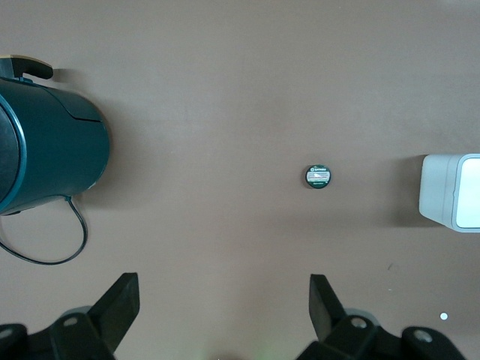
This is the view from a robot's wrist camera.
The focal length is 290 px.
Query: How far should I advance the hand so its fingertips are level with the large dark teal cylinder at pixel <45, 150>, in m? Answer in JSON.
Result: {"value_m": 0.275}
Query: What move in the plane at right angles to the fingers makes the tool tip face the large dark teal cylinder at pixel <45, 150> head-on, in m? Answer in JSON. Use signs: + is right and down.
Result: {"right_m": -0.285, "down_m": -0.088}
